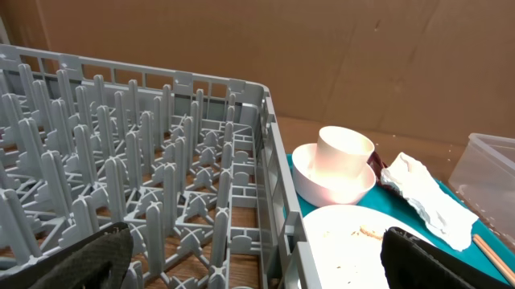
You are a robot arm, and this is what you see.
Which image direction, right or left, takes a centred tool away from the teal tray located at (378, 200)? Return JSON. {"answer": "left"}
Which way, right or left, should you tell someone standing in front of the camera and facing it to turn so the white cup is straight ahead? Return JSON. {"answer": "left"}
